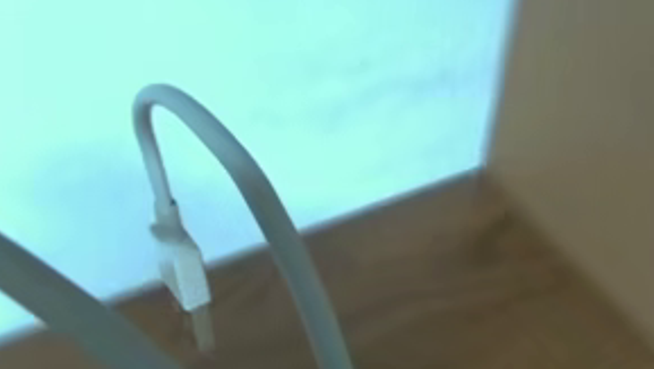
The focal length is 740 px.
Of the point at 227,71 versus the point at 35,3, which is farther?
the point at 227,71

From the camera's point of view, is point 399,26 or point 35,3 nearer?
point 35,3

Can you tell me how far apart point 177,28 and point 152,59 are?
2.7cm

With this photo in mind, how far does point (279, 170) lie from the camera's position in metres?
0.619

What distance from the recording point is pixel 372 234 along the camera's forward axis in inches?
27.15

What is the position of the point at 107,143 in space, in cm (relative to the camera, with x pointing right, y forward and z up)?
(-15.3, 52.0, 2.8)

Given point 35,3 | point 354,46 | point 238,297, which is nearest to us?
point 35,3

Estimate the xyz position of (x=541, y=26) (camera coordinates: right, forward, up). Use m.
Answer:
(0.180, 0.613, 0.132)

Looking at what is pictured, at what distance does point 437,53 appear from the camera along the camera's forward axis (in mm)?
633

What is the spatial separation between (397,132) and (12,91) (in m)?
0.327

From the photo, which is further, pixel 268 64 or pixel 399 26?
pixel 399 26

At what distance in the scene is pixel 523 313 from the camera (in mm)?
623

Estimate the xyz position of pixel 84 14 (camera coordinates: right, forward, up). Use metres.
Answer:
(-0.148, 0.459, 0.104)

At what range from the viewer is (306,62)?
0.568 m

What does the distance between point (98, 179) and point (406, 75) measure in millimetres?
267

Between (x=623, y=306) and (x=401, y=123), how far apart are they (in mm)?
251

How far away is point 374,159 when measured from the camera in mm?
672

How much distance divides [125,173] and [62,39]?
115 millimetres

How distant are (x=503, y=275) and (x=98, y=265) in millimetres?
347

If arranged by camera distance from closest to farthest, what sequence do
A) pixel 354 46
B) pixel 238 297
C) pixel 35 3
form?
pixel 35 3 < pixel 354 46 < pixel 238 297

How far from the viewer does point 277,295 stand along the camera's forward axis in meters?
0.628

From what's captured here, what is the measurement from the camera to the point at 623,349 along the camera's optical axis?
596 millimetres

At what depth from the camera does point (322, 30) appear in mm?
558
